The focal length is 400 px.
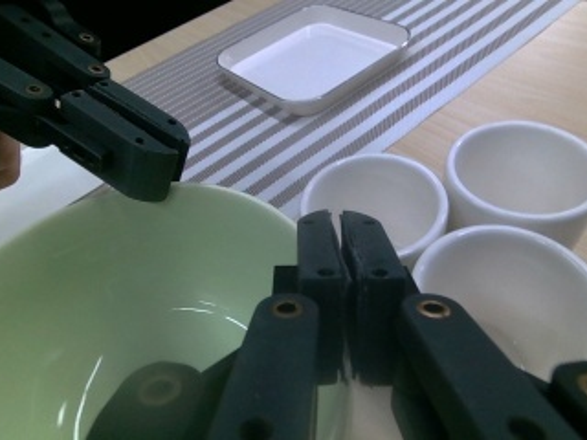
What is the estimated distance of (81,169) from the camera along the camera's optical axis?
1.112 feet

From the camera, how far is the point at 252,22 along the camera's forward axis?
48.6 centimetres

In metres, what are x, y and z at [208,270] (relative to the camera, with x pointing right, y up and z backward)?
(-0.036, -0.021, -0.169)

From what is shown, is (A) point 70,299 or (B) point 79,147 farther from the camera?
(A) point 70,299

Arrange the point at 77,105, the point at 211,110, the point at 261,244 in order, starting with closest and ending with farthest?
1. the point at 77,105
2. the point at 261,244
3. the point at 211,110

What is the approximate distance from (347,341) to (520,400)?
0.036 m

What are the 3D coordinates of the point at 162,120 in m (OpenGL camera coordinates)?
(-0.046, 0.035, -0.141)

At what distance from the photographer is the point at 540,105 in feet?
0.969

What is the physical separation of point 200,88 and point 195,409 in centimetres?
39.1

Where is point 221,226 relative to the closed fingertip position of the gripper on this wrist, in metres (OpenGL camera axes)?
(-0.040, 0.004, -0.049)

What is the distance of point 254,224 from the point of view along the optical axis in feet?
0.494

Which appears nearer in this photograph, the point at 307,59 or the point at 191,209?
the point at 191,209

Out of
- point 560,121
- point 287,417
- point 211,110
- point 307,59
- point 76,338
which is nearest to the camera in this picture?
point 287,417

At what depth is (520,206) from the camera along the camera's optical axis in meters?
0.203

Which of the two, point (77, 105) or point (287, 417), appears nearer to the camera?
point (287, 417)

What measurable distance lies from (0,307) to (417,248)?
155 mm

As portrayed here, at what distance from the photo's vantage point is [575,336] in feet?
0.442

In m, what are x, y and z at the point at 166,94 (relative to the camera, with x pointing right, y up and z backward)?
(-0.130, 0.128, -0.406)

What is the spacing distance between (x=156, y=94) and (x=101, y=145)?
1.001 feet

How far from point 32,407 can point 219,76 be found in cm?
34.0

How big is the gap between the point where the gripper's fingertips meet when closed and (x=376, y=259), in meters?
0.031

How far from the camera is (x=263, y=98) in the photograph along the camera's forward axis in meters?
0.366

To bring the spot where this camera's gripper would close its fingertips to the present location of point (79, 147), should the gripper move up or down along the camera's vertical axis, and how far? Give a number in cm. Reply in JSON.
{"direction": "up", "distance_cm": 3.0}

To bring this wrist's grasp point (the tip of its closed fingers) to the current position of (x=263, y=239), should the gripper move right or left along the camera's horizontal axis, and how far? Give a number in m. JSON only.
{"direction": "left", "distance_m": 0.022}

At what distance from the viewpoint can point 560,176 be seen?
0.181 metres

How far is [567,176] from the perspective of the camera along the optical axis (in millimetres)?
176

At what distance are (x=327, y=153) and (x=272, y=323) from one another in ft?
0.813
